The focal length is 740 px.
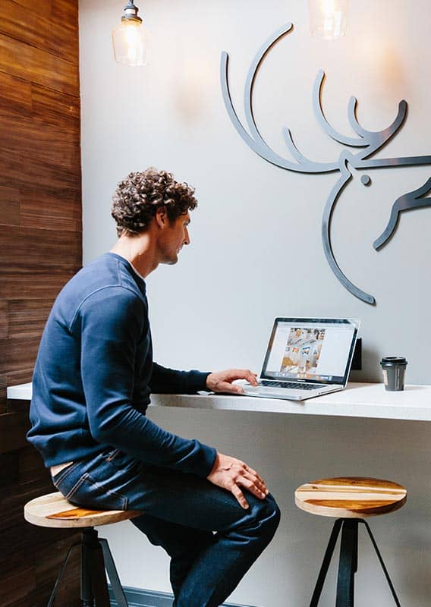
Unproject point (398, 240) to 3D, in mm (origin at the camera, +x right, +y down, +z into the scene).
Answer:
(584, -199, 2365)

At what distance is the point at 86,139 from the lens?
2.86 metres

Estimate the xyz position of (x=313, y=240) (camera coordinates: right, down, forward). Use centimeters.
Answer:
(33, -21, 249)

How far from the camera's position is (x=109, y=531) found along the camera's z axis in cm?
285

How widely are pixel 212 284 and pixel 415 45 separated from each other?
1028 millimetres

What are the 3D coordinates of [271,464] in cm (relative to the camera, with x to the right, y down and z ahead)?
(19, 56, 258)

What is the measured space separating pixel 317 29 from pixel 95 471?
144 centimetres

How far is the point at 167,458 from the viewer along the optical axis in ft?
5.88

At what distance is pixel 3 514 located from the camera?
8.03ft

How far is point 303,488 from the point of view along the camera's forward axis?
80.1 inches

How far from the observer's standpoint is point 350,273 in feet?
7.99

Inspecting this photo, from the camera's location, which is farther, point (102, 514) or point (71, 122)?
point (71, 122)

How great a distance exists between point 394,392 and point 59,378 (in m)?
0.97

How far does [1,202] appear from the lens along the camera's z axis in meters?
2.45

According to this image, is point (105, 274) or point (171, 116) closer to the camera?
point (105, 274)

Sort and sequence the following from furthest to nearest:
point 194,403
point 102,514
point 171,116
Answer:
point 171,116 → point 194,403 → point 102,514

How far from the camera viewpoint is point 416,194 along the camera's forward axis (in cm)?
233

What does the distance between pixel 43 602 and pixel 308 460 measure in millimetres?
1069

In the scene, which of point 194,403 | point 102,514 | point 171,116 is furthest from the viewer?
point 171,116

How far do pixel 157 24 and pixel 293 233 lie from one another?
933 mm

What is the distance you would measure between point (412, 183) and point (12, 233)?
1319 millimetres

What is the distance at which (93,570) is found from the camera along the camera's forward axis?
196 cm
